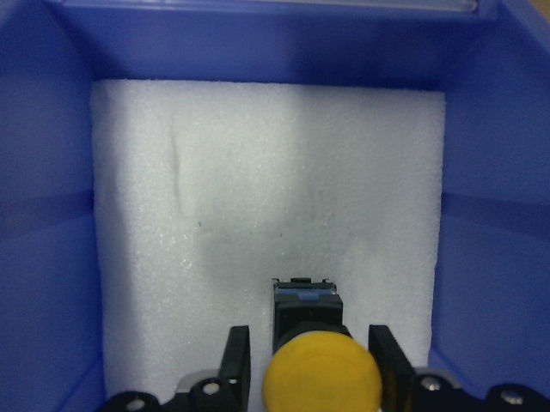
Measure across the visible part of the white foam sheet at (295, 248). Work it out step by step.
Physical span ≈ 17.6 cm
Opposite edges: (97, 242), (436, 253)
Span in pixels = √((436 − 97)² + (253 − 242)²) = 339 px
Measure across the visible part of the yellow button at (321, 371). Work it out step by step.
Physical span ≈ 3.6 cm
Opposite edges: (266, 371), (378, 371)
Span in pixels = 378 − 266 = 112 px
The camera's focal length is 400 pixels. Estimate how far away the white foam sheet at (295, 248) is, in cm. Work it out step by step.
Distance from the camera = focal length × physical span / span in pixels = 400 × 17.6 / 339 = 20.8 cm
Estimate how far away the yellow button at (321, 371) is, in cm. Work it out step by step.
Distance from the camera = focal length × physical span / span in pixels = 400 × 3.6 / 112 = 12.9 cm
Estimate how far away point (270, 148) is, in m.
0.200
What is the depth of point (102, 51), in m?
0.181
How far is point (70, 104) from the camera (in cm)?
18.0
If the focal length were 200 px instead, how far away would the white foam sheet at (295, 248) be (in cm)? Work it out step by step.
Distance from the camera = focal length × physical span / span in pixels = 200 × 17.6 / 339 = 10.4 cm
